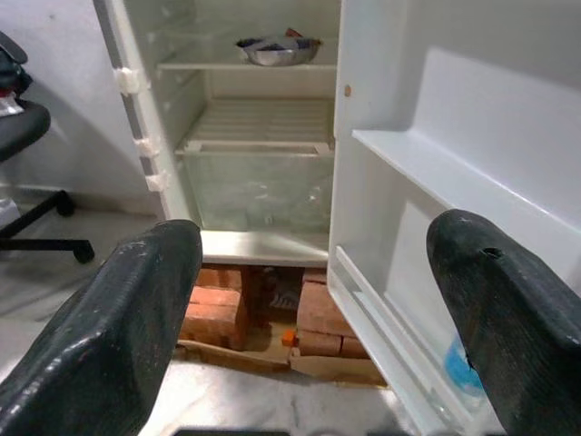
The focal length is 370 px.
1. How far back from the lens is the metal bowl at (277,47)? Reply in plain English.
Roughly 26.2 inches.
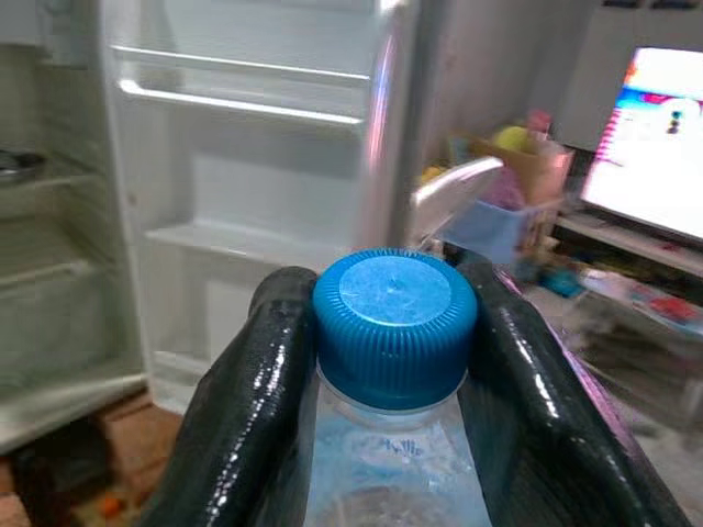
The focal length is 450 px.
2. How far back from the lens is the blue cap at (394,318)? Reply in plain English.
Roughly 2.9 inches.
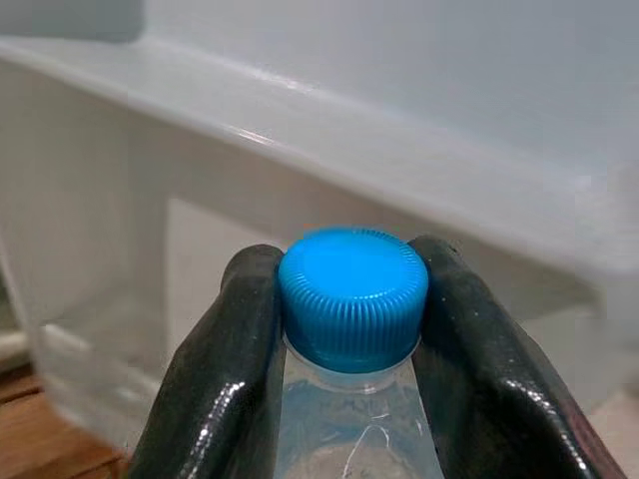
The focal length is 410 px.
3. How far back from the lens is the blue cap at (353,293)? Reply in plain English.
Roughly 2.9 inches.
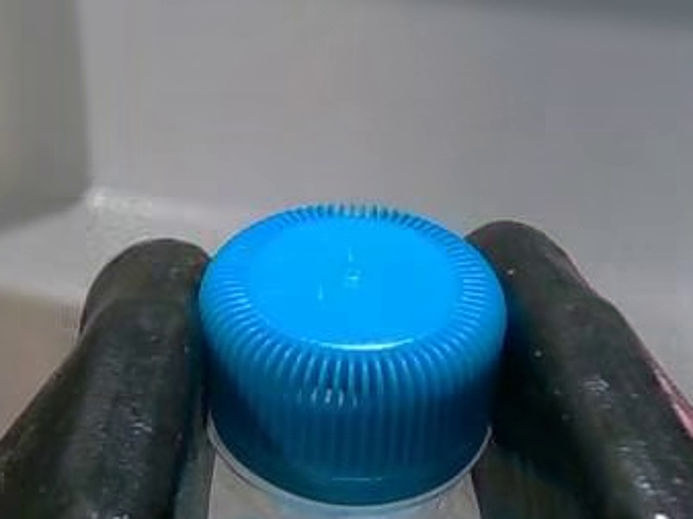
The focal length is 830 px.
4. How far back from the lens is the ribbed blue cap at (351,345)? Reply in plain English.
Roughly 2.8 inches.
